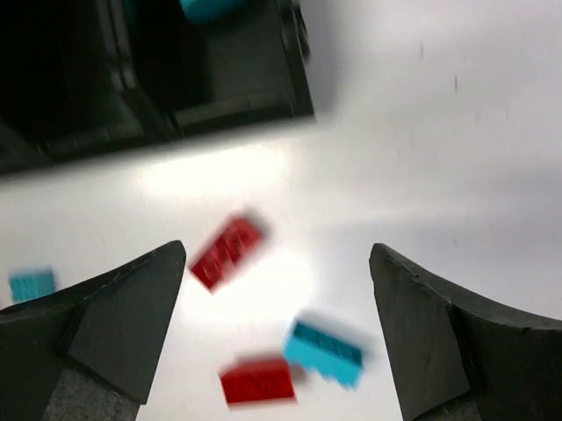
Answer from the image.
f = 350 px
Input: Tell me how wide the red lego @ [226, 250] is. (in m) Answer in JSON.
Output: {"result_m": 0.030}
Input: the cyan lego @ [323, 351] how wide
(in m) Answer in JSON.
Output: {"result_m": 0.035}
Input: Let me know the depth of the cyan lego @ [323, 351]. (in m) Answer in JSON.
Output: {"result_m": 0.273}
